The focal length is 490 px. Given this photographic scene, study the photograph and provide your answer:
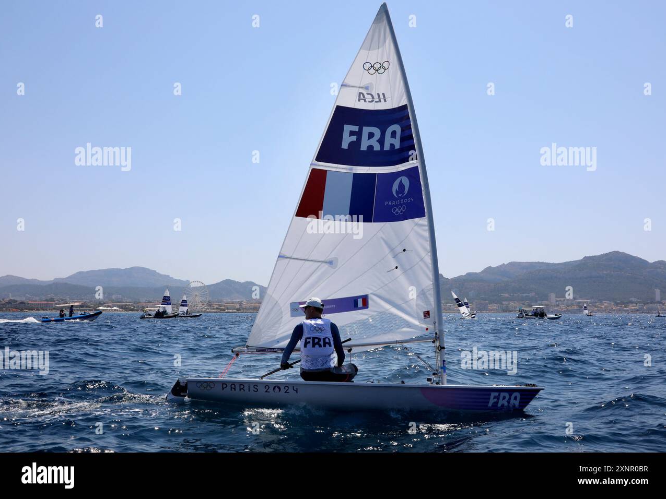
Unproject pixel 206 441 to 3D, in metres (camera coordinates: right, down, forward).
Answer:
(-1.98, 3.01, 7.67)

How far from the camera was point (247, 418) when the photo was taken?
909cm

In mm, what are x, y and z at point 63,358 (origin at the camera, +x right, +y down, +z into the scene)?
(-9680, 3919, 17617)

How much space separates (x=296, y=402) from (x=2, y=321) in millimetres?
66312

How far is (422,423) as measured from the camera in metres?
8.88

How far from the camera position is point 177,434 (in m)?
8.06

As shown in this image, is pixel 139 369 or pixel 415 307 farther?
pixel 139 369

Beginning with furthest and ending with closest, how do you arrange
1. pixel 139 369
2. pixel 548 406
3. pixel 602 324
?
pixel 602 324 > pixel 139 369 > pixel 548 406

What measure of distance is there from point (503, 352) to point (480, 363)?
201 inches

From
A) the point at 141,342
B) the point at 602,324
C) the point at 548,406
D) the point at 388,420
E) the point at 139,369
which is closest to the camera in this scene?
the point at 388,420

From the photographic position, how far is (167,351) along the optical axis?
22265mm

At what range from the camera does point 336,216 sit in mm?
10656

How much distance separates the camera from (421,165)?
33.9 feet

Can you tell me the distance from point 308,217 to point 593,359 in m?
15.3

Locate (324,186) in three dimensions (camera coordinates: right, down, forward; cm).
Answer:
(-18, -139, 1072)

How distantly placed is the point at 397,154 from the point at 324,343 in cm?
434

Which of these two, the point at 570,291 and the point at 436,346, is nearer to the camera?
the point at 436,346

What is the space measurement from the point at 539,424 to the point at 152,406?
7603mm

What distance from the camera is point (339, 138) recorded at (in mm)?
10710

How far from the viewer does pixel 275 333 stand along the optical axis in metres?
10.6

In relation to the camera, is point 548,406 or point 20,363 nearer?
point 548,406

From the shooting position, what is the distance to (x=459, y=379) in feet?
46.7
